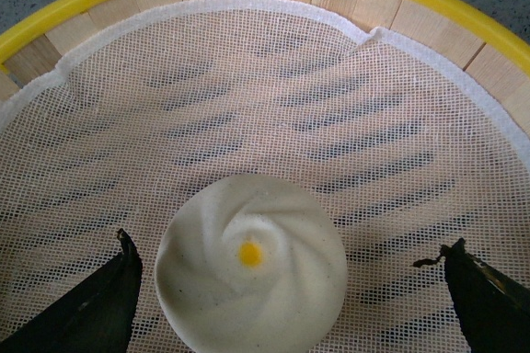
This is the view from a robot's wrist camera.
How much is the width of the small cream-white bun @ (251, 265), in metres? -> approximately 0.050m
